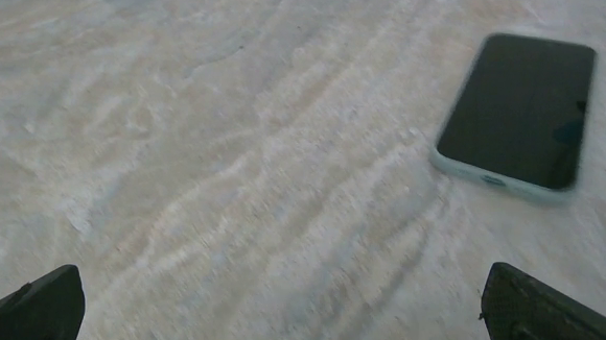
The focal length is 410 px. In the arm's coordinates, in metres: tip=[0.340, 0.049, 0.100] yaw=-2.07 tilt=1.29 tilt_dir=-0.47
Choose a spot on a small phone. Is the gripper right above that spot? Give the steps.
Small phone: pixel (512, 131)
Going straight down, the gripper lands: below the image
Error right in the image ≈ 0.123 m
Error up in the image ≈ 0.127 m
Image right, in the arm's axes = (cos(yaw), sin(yaw)) = (cos(-2.07), sin(-2.07)) = (-0.479, -0.878)
Image up, in the arm's axes = (-sin(yaw), cos(yaw)) = (0.878, -0.479)
Move = error right · image right + error up · image up = 0.123 · (-0.479, -0.878) + 0.127 · (0.878, -0.479) = (0.053, -0.169) m
Target = tip + move = (0.340, 0.049) + (0.053, -0.169) = (0.393, -0.120) m
Distance to move = √(0.053² + (-0.169)²) = 0.177 m
Lined up (within 0.02 m)? 0.177 ≥ 0.02, so no
